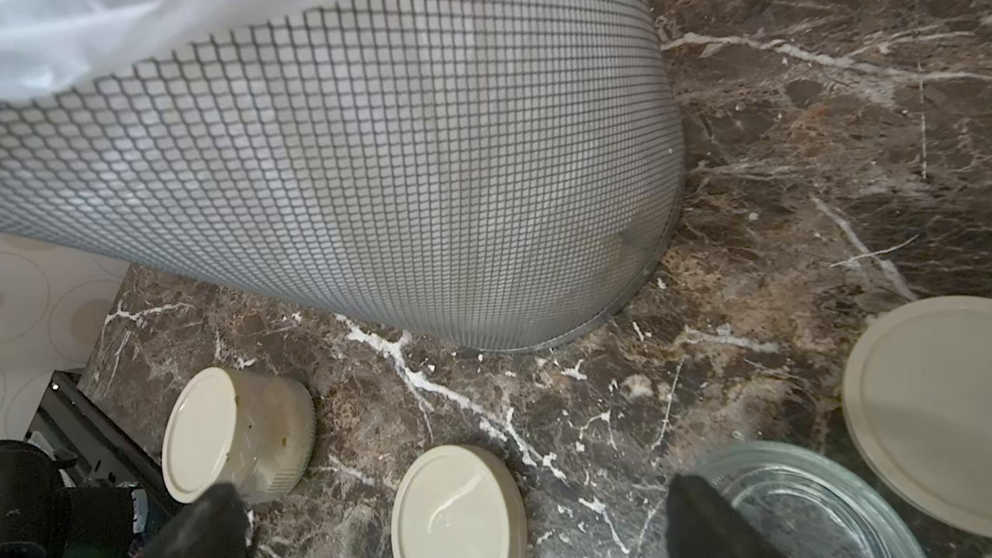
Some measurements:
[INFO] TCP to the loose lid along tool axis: 7.8 cm.
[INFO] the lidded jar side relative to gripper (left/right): Left.
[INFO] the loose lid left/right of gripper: Right.
